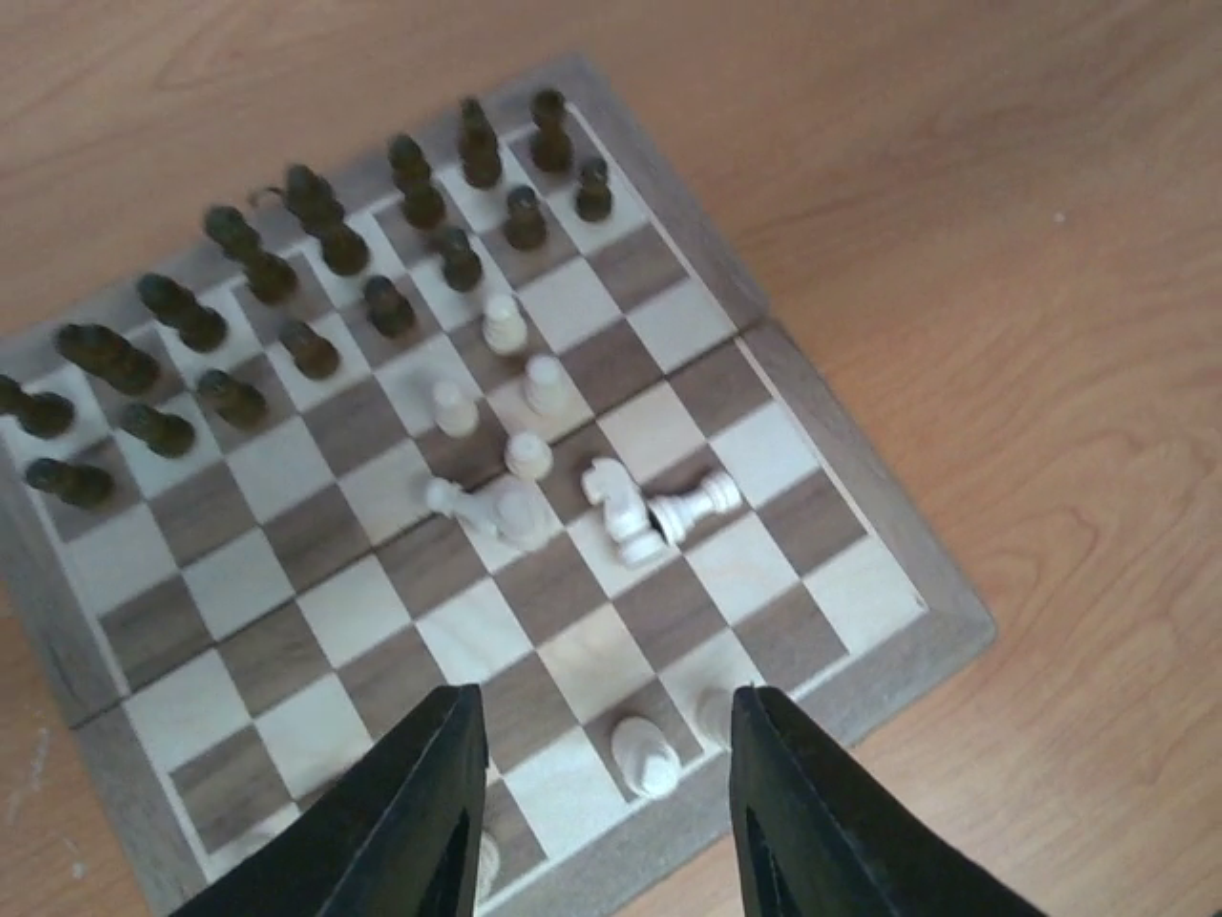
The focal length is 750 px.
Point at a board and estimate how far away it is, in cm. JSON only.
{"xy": [239, 621], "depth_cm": 25.4}
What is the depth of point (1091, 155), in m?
0.34
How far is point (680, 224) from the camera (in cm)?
29.5
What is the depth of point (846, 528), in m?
0.27
